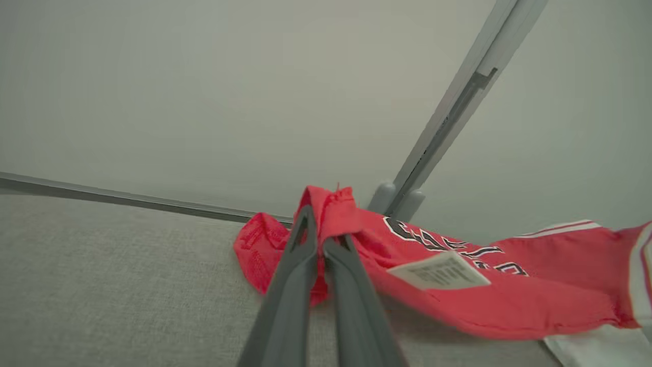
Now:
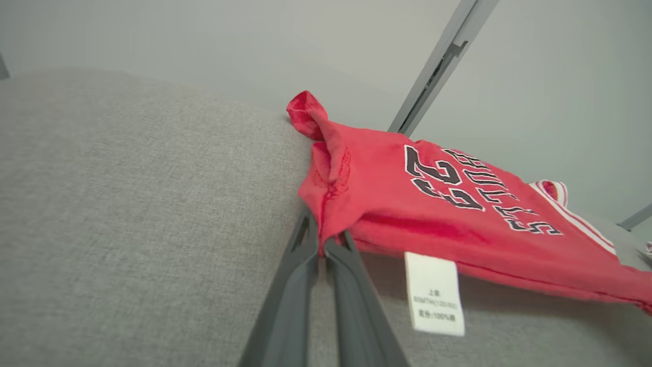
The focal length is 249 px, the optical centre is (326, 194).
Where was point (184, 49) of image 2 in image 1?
[102, 106]
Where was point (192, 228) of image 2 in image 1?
out of view
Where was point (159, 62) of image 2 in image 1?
[76, 123]
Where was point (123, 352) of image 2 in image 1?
out of view
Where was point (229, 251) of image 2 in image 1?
out of view
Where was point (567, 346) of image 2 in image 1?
out of view
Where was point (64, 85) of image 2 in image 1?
out of view
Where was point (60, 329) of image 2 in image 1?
out of view
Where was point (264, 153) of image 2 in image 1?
out of view
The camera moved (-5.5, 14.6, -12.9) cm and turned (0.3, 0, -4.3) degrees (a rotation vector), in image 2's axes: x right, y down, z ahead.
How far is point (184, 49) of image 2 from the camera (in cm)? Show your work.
In image 1: (102, 106)
Lens distortion: too large to triangulate
Depth ≈ 53.6 cm
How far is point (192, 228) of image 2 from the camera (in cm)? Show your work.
In image 1: out of view, so can't triangulate
Depth ≈ 15.0 cm
